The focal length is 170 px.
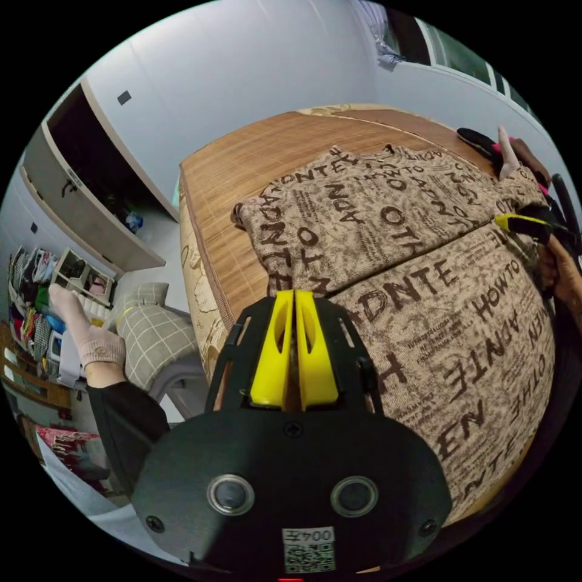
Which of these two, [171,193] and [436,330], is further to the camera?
[171,193]

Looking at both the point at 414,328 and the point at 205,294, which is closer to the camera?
the point at 414,328

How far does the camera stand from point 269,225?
252mm

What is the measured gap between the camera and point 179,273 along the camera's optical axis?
131.5 cm

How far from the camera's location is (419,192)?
0.257 m

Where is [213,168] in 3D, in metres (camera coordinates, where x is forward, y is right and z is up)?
(0.536, -0.330, 0.514)

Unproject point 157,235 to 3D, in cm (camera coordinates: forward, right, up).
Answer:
(173.1, -177.9, 78.2)

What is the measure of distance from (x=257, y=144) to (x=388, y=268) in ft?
2.518

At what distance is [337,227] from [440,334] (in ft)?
0.677

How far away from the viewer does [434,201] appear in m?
0.240

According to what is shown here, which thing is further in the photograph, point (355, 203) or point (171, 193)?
point (171, 193)

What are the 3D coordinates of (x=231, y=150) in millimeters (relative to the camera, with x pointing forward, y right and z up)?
(610, -301, 692)

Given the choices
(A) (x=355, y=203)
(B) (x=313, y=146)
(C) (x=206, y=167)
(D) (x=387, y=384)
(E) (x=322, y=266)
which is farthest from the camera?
(C) (x=206, y=167)

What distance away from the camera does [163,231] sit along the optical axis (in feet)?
5.644

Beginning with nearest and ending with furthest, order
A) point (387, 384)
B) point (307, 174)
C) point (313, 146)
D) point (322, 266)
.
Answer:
1. point (387, 384)
2. point (322, 266)
3. point (307, 174)
4. point (313, 146)

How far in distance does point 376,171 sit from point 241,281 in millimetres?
392

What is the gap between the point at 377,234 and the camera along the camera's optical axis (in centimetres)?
22.5

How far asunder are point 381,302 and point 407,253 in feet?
0.295

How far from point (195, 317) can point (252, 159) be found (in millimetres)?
565

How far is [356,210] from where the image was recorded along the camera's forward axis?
25.5 centimetres

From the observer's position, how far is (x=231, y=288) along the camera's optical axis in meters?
0.245

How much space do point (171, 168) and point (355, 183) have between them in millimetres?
1979

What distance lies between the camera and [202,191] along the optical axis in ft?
1.452
